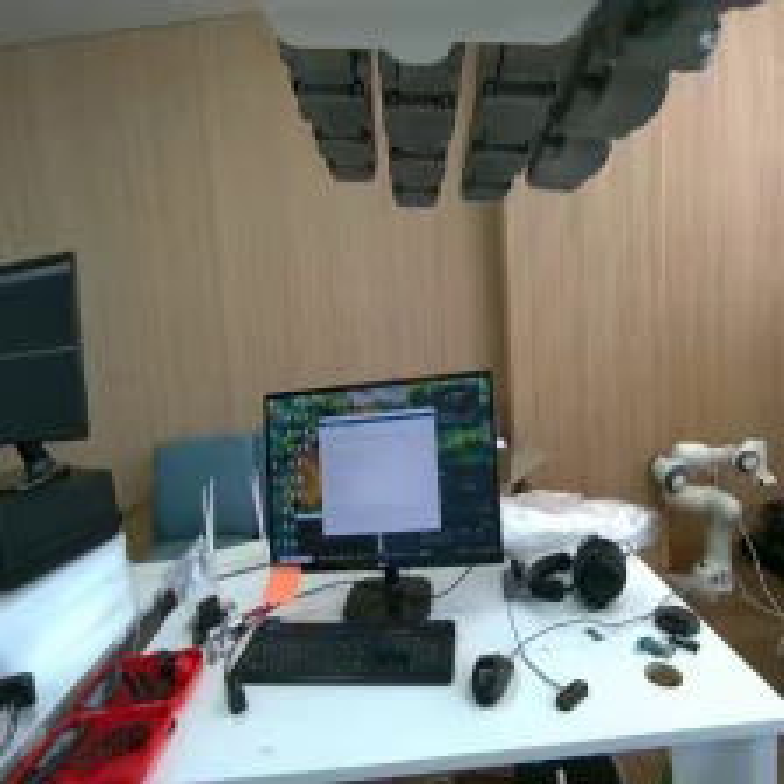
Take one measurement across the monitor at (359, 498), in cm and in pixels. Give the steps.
Real size: about 53.3 cm
Edges: (266, 503), (493, 491)
Apparent size = sqrt((493 - 266)^2 + (503 - 491)^2) = 227 px
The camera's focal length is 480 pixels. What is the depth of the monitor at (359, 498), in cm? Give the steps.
Distance from the camera = focal length * real size / apparent size = 480 * 53.3 / 227 = 112.7 cm
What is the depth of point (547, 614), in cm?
102.2
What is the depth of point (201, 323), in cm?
277.6
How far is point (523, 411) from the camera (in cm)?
256.3
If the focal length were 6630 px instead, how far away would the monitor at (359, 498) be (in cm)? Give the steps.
Distance from the camera = focal length * real size / apparent size = 6630 * 53.3 / 227 = 1556.7 cm
